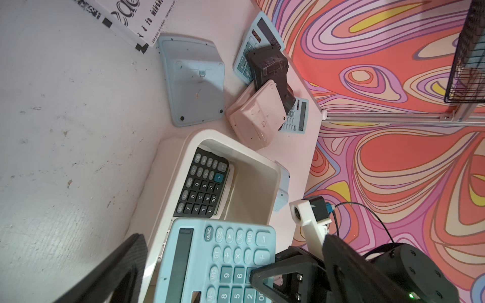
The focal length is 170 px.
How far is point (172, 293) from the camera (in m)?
0.187
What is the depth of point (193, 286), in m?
0.197
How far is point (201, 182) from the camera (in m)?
0.324
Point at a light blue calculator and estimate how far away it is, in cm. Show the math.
Location: (295, 122)
Edges: (292, 132), (300, 98)
Span in pixels = √((300 − 292)² + (132 − 98)²) = 35 px
Real span ≈ 11.8 cm
Depth = focal length × real span ÷ span in pixels = 170 × 11.8 ÷ 35 = 57.3 cm
